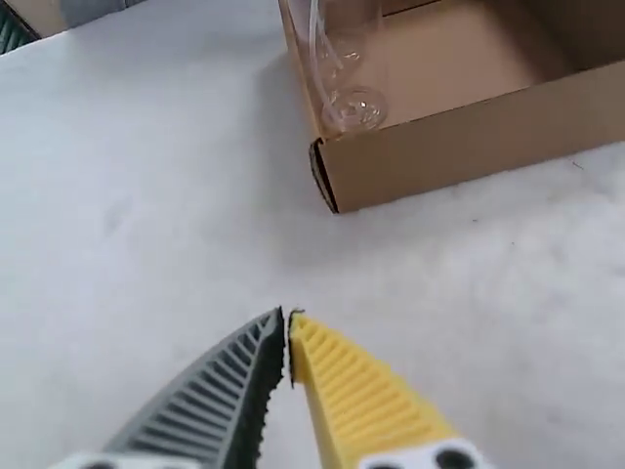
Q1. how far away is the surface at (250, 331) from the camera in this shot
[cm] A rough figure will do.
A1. The camera is separated from the surface at (250, 331) by 12 cm.

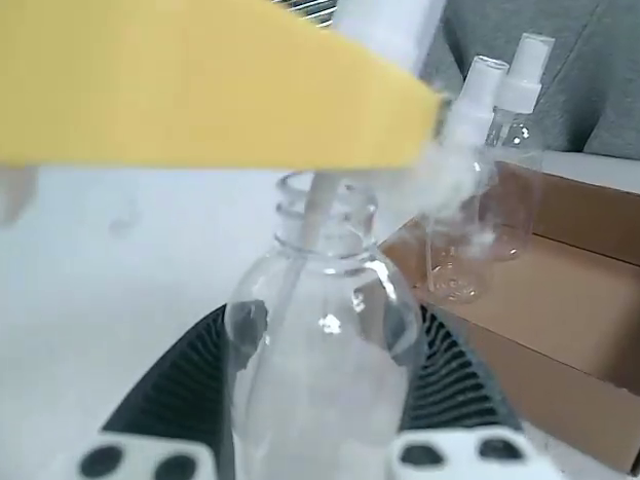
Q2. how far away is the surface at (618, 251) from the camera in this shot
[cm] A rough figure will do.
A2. The camera is separated from the surface at (618, 251) by 31 cm.

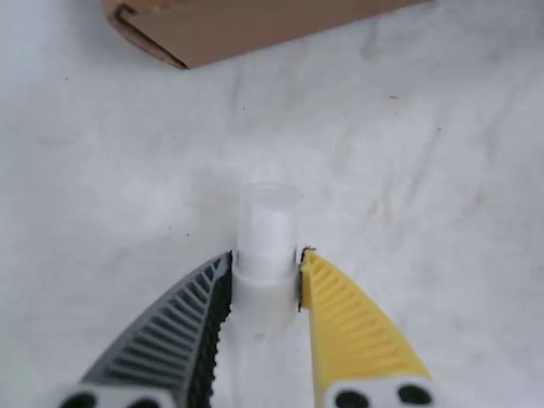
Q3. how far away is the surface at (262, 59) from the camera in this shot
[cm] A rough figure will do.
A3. The camera is separated from the surface at (262, 59) by 17 cm.

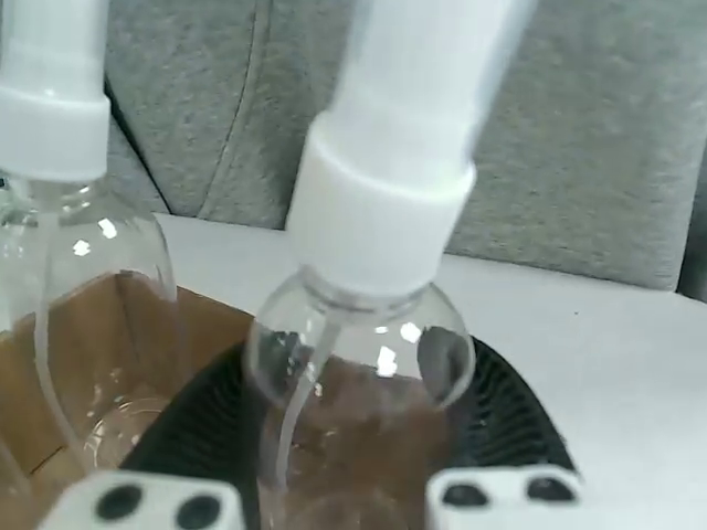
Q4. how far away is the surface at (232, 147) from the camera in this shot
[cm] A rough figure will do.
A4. The camera is separated from the surface at (232, 147) by 28 cm.

